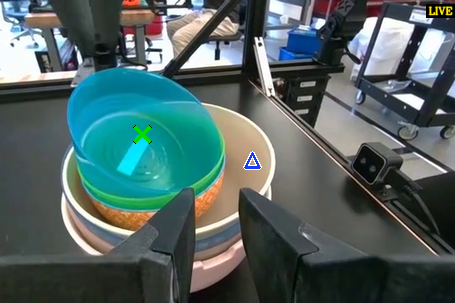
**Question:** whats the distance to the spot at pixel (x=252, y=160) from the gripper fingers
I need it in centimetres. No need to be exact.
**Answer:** about 14cm

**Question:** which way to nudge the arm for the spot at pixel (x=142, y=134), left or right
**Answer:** left

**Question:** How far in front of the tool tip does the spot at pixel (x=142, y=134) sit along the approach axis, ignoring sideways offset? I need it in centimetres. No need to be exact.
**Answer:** about 15cm

